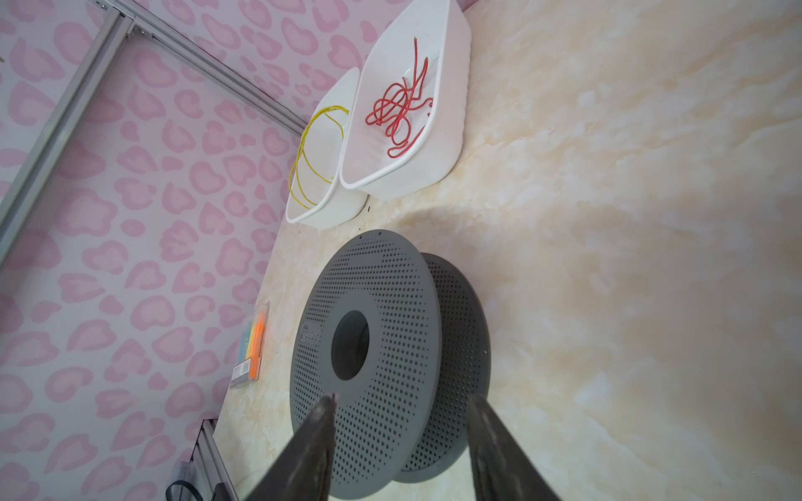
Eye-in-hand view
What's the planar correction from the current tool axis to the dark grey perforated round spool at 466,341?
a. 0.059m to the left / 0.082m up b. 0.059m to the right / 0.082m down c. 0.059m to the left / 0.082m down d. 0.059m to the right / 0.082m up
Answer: b.
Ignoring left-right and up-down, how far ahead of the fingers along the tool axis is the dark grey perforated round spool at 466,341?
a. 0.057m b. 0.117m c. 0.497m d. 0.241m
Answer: b.
